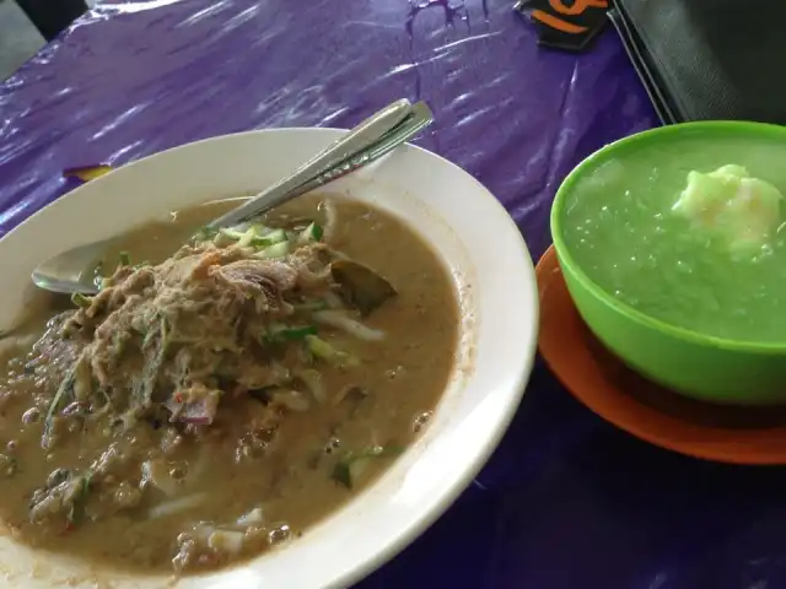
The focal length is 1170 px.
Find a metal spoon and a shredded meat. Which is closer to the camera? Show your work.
Metal spoon: pixel (274, 195), depth: about 48.6 cm
Shredded meat: pixel (188, 328), depth: about 42.2 cm
Depths: 42.2 < 48.6
Closer: shredded meat
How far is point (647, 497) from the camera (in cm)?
37.3
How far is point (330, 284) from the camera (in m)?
0.448
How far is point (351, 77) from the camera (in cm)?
62.5
